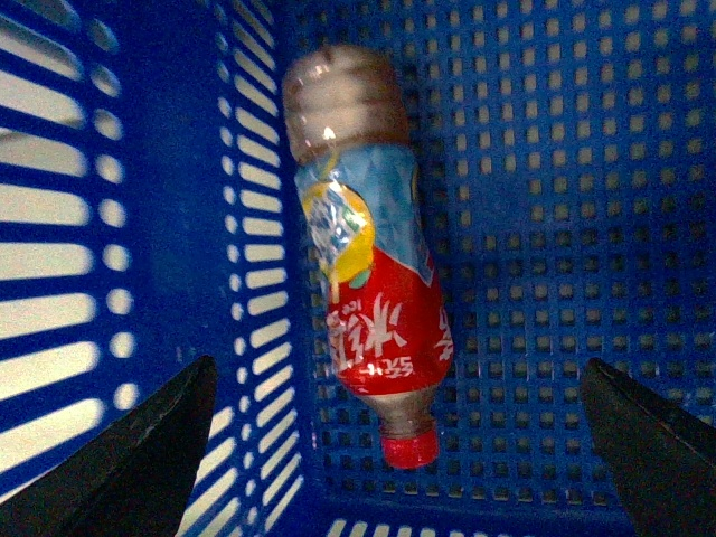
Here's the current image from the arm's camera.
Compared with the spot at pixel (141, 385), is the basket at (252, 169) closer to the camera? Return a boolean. false
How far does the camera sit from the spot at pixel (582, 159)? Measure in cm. Depth: 23.9 cm.
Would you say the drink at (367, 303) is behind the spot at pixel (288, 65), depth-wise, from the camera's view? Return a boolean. false
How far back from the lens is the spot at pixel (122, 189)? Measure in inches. Depth: 5.8 in.
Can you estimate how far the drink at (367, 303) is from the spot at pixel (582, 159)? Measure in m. Approximately 0.142 m.
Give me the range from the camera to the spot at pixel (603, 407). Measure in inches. 3.6 in, roughly.
